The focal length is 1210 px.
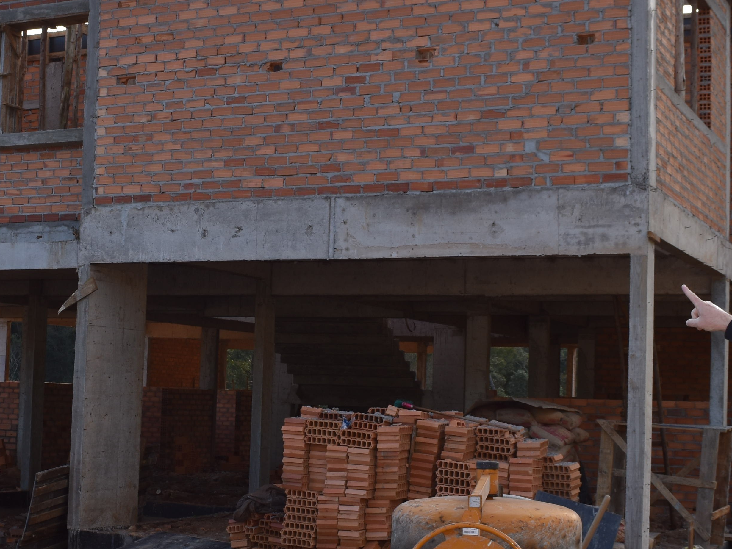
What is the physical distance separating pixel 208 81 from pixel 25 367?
8.43m

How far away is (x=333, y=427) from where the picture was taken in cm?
1141

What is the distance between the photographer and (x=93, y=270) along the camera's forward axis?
12.5 meters

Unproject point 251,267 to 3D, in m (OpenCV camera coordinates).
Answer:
(-1.42, -0.08, 14.95)

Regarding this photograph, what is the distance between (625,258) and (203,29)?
502 centimetres

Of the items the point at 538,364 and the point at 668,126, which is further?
the point at 538,364

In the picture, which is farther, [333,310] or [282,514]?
[333,310]

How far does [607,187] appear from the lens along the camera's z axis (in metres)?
10.8

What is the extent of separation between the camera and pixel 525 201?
10923 millimetres

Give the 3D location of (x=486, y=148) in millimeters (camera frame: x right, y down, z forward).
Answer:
(1043, -1125, 11138)

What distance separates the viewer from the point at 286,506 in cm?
1169

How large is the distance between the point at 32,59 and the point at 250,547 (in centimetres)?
770

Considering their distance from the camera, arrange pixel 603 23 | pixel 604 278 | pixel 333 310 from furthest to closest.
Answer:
pixel 333 310 → pixel 604 278 → pixel 603 23

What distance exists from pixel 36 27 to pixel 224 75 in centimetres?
359

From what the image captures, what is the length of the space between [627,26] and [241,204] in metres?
3.77

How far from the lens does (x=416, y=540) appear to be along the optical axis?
6640 millimetres

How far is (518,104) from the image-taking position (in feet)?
36.4

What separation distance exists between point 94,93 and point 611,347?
12.8 meters

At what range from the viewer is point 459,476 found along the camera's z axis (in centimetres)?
1124

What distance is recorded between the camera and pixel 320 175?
1155cm

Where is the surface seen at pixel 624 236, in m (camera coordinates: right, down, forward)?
(2.13, -0.31, 10.68)

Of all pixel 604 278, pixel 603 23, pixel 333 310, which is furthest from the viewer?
pixel 333 310
